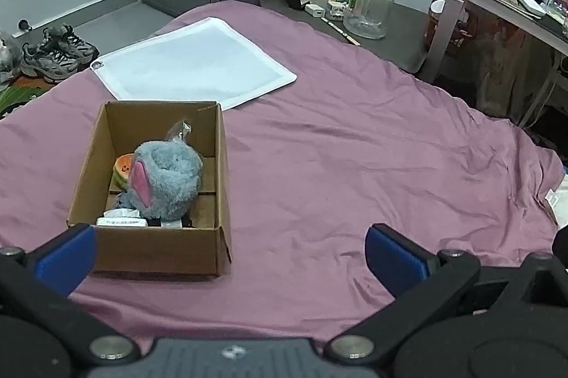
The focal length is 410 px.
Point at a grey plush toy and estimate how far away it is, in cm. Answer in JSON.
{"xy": [165, 178], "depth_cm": 43.0}
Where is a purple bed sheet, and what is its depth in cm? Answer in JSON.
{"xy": [375, 159], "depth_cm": 59.5}
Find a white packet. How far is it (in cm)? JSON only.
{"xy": [124, 221], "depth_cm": 39.2}
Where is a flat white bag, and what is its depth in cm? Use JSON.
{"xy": [195, 65], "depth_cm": 73.5}
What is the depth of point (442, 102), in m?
0.718
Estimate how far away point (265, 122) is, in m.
0.634
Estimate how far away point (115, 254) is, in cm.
39.1
